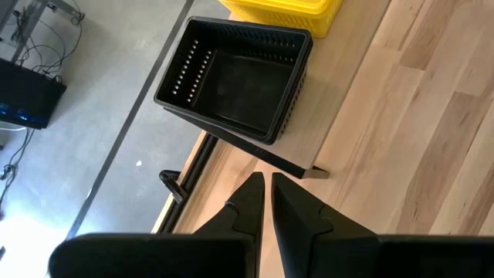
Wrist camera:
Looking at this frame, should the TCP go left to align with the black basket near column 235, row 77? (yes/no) Yes.
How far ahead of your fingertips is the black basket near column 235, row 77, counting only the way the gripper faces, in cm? About 25.3 centimetres.
